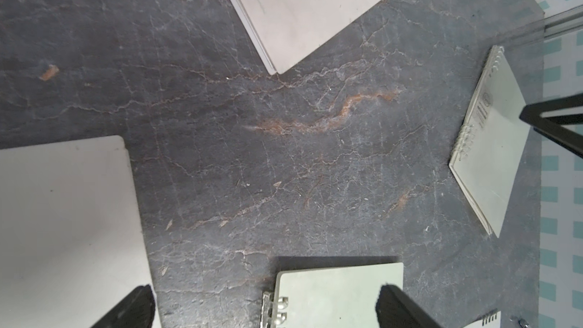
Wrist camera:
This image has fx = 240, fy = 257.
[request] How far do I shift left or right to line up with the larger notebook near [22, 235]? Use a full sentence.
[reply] Laterally, the larger notebook near [22, 235] lies away from the gripper tips by 10.6 cm left.
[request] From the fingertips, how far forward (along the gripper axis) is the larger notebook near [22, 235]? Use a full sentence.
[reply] The fingertips would draw level with the larger notebook near [22, 235] after a forward move of 2.1 cm.
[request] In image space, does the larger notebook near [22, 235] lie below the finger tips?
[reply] No.
